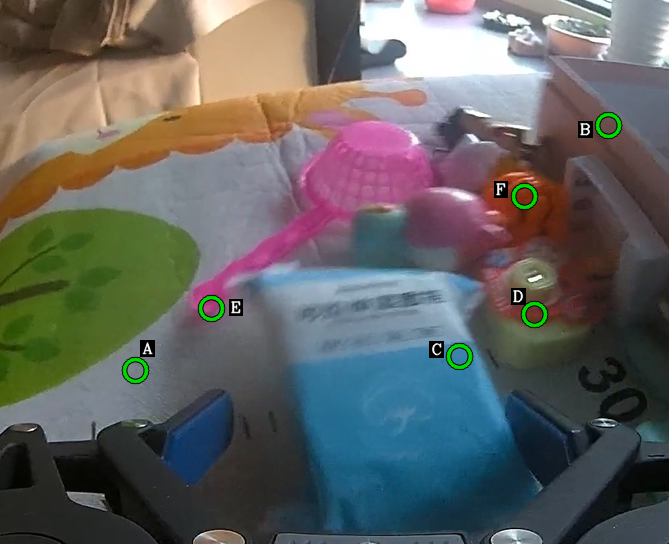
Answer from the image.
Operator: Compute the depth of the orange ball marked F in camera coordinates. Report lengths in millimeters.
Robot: The depth is 236mm.
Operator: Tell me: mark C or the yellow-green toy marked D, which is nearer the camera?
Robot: That would be mark C.
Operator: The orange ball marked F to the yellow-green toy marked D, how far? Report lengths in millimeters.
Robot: approx 76mm
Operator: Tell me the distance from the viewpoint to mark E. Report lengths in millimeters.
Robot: I'd say 217mm.
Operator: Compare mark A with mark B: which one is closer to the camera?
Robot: mark A
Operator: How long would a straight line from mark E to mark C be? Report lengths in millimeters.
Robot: 120mm or so.
